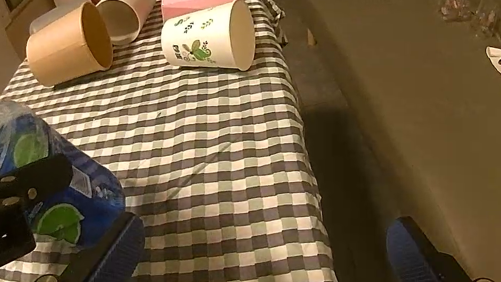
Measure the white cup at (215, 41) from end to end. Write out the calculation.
Real span ~ 9.4 cm
Opposite edges: (165, 56), (254, 31)
Span in pixels = sqrt((254 - 165)**2 + (56 - 31)**2) = 92 px
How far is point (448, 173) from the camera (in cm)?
45.7
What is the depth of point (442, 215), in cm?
41.4
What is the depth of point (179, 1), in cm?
34.6
